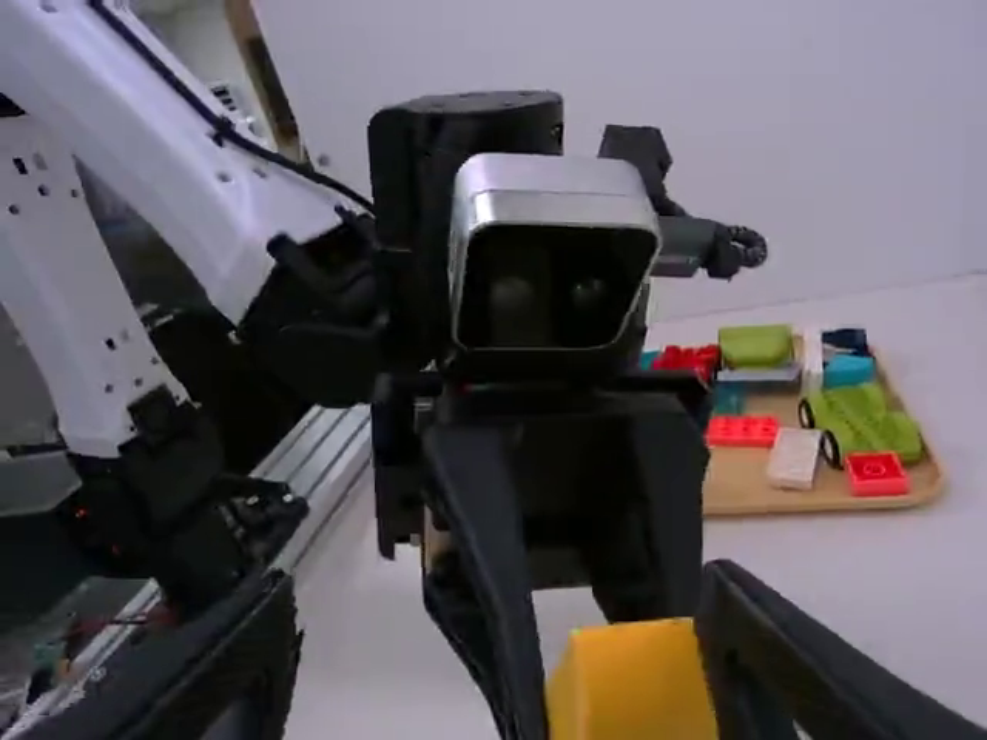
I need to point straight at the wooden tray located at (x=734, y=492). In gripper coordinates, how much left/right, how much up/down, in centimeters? Right by 18.4 centimeters; down by 21.3 centimeters
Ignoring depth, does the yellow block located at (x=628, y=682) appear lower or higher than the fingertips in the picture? Lower
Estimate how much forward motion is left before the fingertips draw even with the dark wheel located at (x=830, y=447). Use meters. About 0.323 meters
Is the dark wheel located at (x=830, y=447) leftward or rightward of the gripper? Right
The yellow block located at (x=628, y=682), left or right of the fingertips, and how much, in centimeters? Right by 2.0 centimeters
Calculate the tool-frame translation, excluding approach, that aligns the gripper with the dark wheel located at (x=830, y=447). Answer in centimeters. Right by 25.5 centimeters; down by 17.8 centimeters
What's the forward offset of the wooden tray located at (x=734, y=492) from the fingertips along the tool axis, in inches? About 12.3 inches
